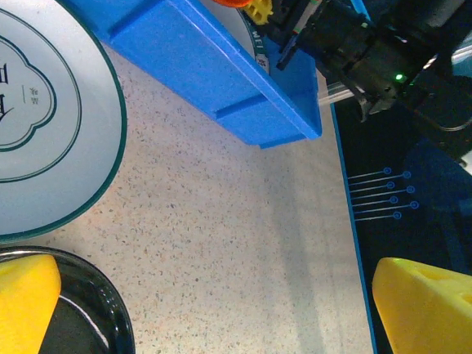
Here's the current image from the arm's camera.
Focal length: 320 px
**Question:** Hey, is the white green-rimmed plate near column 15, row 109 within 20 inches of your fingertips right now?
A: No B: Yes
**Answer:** B

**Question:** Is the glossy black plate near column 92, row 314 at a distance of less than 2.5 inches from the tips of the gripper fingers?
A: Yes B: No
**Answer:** B

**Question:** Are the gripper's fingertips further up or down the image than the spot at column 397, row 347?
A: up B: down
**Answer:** A

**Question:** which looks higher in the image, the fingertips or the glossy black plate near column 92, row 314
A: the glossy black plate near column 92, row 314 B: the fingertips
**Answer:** B

